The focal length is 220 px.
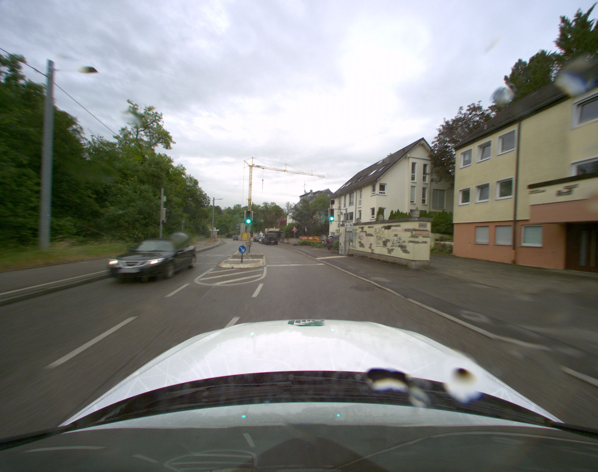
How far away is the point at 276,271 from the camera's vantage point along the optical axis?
9.75m

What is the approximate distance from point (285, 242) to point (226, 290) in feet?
129

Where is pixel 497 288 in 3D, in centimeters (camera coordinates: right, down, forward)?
(532, 145, 614)

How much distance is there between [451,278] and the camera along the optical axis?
7557 mm

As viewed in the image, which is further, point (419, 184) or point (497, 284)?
point (419, 184)

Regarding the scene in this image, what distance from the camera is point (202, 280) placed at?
771cm

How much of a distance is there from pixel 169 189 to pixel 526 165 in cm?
3236

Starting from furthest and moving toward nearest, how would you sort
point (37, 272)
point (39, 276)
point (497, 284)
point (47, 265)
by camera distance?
point (47, 265), point (37, 272), point (39, 276), point (497, 284)

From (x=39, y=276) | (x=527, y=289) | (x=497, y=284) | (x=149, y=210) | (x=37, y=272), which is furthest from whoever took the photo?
(x=149, y=210)

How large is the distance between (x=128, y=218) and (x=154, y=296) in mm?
15935

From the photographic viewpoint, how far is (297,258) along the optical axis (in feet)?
50.4

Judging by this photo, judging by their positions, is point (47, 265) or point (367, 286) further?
point (47, 265)

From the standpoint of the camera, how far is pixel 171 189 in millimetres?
27789

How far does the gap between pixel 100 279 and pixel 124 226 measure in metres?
13.4

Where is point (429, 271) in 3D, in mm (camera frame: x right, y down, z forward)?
(5139, 1469, 9073)

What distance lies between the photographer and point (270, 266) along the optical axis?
11472 mm

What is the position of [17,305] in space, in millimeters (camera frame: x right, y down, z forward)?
(-6246, 1524, 4891)

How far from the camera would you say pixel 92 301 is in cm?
522

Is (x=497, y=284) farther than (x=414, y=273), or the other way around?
(x=414, y=273)

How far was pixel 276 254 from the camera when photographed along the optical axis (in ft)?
61.0

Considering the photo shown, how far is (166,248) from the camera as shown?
34.0 feet

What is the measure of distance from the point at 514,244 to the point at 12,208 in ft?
83.3

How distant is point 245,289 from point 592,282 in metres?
11.0
